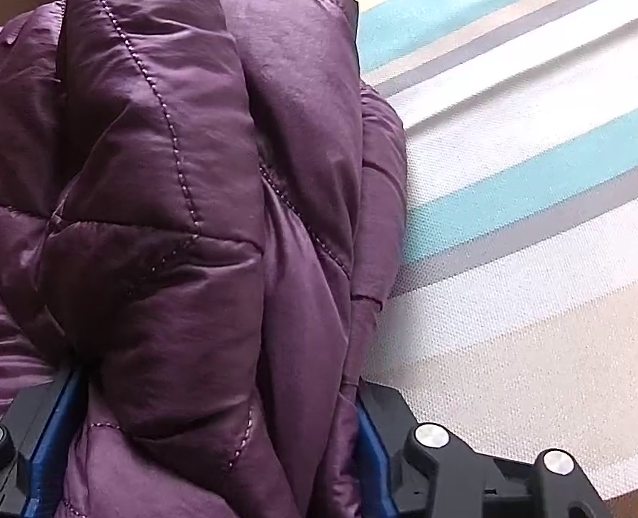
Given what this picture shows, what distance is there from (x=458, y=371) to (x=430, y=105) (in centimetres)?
8.5

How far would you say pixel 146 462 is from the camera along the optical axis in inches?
3.10

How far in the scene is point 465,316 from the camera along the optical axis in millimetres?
111

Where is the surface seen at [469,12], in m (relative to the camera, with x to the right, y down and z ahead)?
(0.062, -0.090, 0.150)

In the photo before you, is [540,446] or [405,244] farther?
[405,244]

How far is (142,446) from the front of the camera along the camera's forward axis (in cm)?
8.0

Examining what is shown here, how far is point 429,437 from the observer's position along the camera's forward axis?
8.1 cm

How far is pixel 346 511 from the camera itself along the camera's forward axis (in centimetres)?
8.3

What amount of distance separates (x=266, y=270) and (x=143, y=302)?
0.95 inches

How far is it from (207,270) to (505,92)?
0.359ft

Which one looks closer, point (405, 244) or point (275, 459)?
point (275, 459)

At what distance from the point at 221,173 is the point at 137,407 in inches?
1.85

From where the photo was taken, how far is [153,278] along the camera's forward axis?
0.077m

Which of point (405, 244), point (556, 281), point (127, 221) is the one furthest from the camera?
point (405, 244)

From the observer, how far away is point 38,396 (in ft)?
0.259

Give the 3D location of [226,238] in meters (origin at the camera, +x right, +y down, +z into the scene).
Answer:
(-0.016, -0.004, 0.080)

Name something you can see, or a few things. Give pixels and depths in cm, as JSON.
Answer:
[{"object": "jacket", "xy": [150, 200], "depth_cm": 7.6}]

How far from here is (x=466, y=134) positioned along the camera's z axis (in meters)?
0.132
